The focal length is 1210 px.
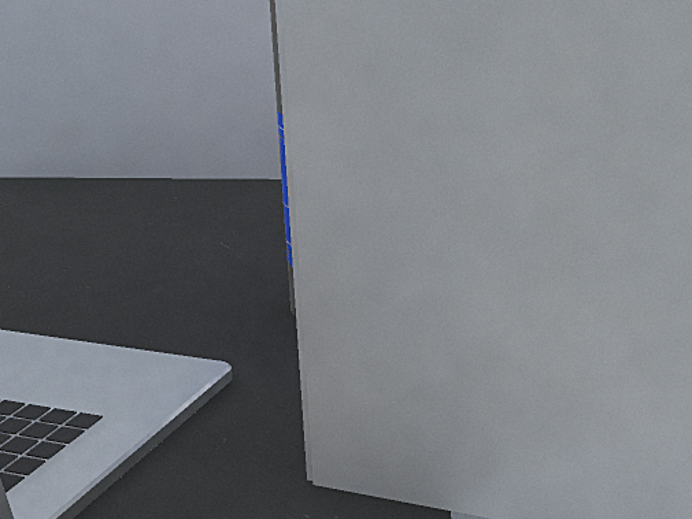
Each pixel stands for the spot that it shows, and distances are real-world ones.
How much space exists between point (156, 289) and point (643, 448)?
498mm

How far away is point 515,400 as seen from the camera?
23.84 inches

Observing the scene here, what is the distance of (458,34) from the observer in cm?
55.4

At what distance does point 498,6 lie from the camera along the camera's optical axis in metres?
0.542

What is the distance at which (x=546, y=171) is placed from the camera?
0.558m

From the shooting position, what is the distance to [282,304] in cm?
93.5

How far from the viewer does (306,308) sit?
0.641 metres

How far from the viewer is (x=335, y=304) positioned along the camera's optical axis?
63.2 centimetres

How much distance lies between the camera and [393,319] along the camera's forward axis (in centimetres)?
62.0

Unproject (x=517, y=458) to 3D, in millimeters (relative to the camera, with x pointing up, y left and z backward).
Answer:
(-102, -88, -616)

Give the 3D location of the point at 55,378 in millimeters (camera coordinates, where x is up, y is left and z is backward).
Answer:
(-78, 190, -801)

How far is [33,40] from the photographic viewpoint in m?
1.261

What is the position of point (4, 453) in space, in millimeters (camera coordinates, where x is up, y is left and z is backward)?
(-112, 196, -706)
